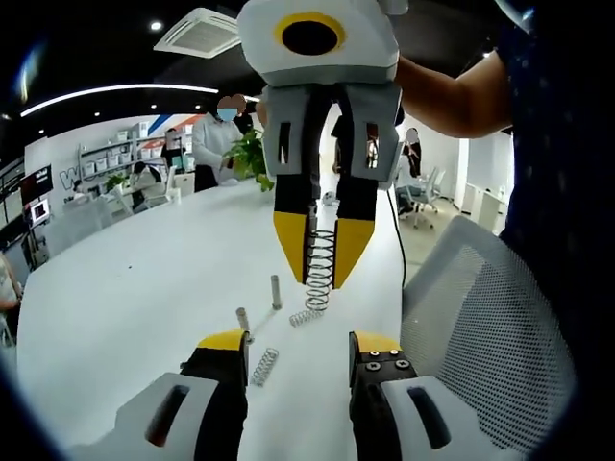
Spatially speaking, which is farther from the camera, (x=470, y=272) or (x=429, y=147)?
(x=429, y=147)

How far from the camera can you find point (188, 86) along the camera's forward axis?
2847 millimetres

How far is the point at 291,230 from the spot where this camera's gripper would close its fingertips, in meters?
0.07

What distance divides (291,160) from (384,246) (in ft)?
1.44

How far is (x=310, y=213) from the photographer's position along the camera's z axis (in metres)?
0.12

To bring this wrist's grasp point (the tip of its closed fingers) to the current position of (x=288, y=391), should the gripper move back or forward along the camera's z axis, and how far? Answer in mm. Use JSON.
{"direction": "forward", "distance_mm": 59}

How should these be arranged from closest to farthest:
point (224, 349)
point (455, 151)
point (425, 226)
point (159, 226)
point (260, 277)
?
point (224, 349) → point (260, 277) → point (159, 226) → point (425, 226) → point (455, 151)

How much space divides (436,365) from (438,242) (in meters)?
0.20

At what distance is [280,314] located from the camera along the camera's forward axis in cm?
28.9

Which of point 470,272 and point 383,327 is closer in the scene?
point 470,272

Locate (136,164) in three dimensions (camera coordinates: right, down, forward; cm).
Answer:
(-243.3, -107.6, 206.0)

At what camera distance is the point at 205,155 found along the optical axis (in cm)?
114.2

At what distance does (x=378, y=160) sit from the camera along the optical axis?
0.10 metres

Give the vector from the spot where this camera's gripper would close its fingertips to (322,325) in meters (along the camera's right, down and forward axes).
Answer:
(0.022, 0.064, 0.153)

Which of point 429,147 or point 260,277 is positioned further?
point 429,147

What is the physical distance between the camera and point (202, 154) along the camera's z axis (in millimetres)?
1135

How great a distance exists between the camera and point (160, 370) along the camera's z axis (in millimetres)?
169

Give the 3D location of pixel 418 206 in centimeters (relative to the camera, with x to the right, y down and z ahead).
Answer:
(185.7, -51.3, 289.9)

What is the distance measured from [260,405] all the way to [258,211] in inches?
26.68

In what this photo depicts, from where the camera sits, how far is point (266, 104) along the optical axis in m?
0.11

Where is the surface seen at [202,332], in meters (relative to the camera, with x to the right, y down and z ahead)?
(-0.146, 0.136, 0.243)

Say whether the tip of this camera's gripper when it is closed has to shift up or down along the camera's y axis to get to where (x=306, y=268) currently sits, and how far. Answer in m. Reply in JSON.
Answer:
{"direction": "up", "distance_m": 0.040}

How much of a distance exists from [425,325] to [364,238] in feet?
0.72

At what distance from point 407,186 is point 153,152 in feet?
18.89

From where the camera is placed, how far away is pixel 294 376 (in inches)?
7.64

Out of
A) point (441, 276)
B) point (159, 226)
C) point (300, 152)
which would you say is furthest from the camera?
point (159, 226)

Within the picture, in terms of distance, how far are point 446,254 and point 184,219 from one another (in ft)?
2.75
